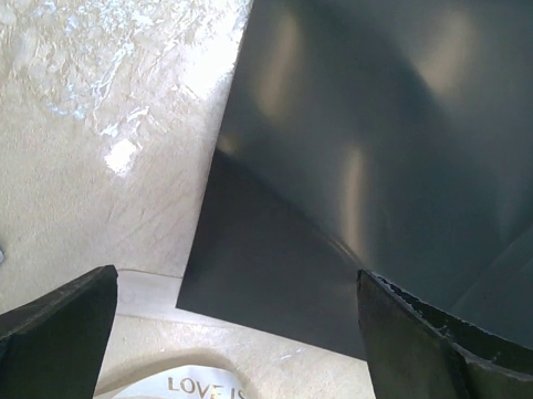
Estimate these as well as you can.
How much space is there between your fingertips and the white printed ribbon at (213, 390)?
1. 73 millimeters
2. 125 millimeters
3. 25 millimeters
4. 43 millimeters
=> 2.
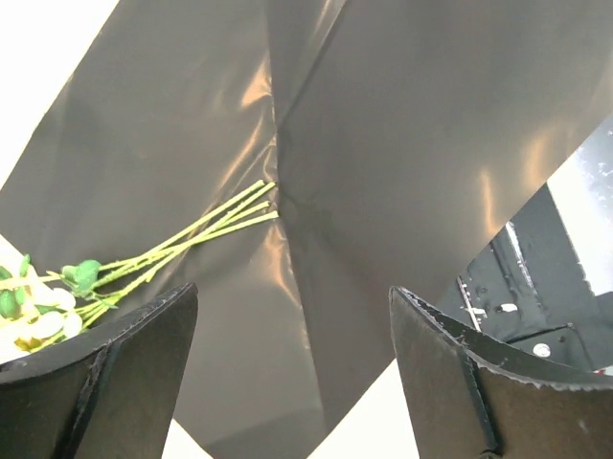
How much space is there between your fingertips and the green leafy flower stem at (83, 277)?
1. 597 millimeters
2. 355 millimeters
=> 2.
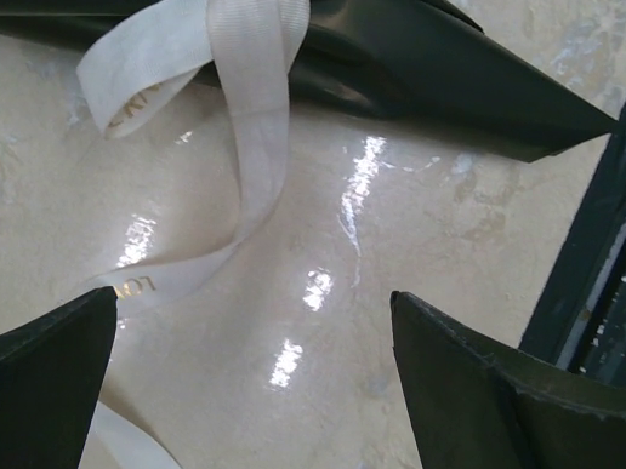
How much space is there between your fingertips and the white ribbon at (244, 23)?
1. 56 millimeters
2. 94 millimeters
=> 2.
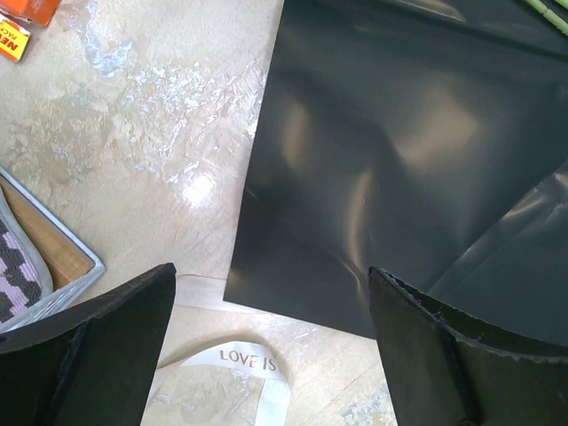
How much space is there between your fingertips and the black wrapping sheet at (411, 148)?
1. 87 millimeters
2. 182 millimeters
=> 2.
